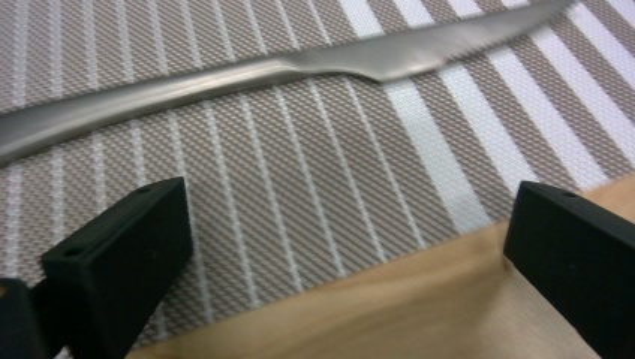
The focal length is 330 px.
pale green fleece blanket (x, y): No pale green fleece blanket in this image
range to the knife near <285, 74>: 4.6 inches
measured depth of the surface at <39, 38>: 4.9 inches
